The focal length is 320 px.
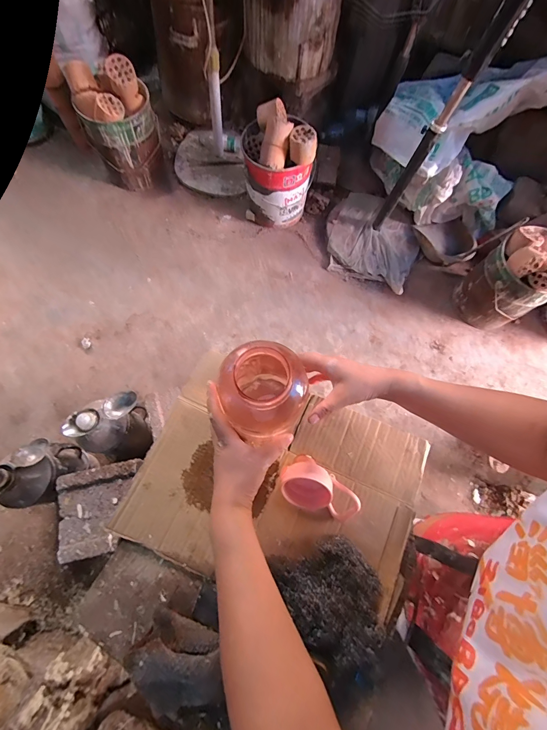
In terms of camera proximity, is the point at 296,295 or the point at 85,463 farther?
the point at 296,295

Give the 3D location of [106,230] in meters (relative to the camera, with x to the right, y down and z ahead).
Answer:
(-0.801, -0.646, 1.521)

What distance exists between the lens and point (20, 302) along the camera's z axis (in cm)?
136.4

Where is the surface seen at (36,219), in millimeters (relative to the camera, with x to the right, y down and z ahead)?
(-1150, -703, 1537)

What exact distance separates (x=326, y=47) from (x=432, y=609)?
1955 mm

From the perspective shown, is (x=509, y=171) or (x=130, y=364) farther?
(x=509, y=171)

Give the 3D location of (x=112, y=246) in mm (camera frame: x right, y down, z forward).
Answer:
(-754, -555, 1490)

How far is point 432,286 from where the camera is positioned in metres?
1.518

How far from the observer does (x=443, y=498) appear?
3.960 feet

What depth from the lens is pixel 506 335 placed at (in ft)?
4.756

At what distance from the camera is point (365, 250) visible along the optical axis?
146.6 cm

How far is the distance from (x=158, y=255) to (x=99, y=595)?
4.525ft

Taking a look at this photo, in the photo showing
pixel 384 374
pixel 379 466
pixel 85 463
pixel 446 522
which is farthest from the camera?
pixel 85 463

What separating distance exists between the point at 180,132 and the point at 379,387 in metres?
1.991

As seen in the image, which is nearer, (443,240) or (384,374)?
(384,374)

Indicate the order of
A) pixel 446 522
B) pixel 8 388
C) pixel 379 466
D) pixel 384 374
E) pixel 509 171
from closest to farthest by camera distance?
pixel 384 374 → pixel 379 466 → pixel 446 522 → pixel 8 388 → pixel 509 171

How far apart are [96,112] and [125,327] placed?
85.1cm

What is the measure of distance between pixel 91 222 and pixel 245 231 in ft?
2.458

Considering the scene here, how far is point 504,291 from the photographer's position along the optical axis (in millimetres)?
1197

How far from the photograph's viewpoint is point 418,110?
4.221ft

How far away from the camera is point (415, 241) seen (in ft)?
4.983

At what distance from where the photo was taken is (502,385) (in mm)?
1322

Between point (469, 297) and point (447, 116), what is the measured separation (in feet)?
2.169
